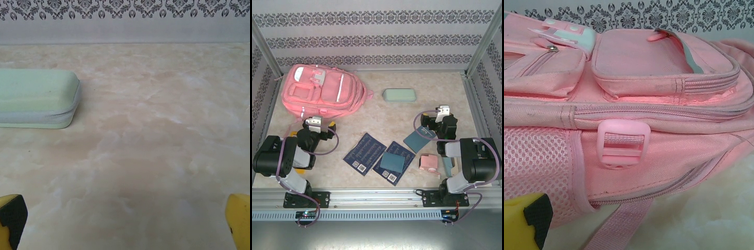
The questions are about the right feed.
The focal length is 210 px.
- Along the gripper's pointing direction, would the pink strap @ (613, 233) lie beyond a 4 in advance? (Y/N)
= N
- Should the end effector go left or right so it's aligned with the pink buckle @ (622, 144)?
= left
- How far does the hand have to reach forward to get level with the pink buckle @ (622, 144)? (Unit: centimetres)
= 5.3
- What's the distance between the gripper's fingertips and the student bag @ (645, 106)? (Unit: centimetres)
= 8.0
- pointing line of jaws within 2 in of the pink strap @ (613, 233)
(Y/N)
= N
